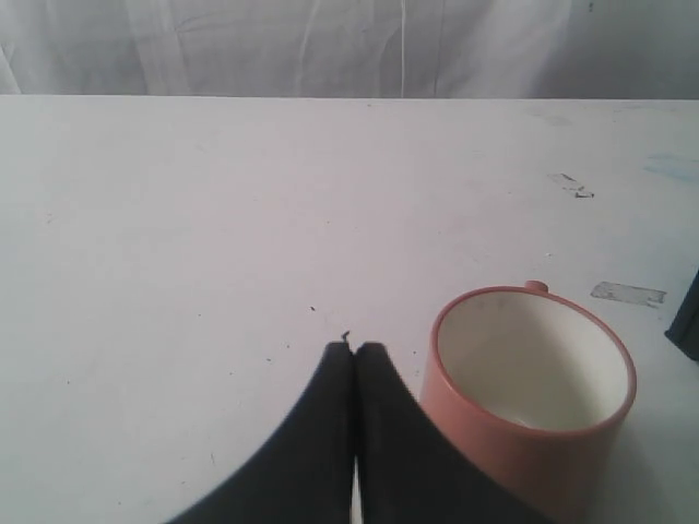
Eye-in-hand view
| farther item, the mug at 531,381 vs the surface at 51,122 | the surface at 51,122 |
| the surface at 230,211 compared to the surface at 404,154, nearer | the surface at 230,211 |
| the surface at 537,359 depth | 10.4 inches |
